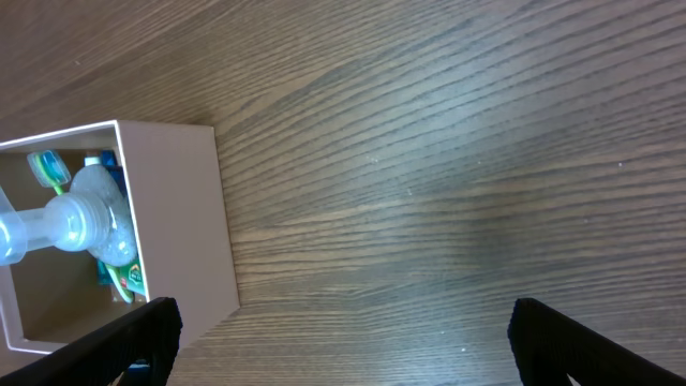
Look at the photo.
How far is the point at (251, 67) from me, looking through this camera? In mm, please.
About 318 mm
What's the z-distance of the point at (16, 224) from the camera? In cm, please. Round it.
About 21 cm
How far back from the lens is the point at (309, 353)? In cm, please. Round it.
About 34 cm
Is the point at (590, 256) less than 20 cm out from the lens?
No
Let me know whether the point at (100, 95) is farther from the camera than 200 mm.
Yes
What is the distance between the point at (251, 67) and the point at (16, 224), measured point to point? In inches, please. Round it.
About 8 in
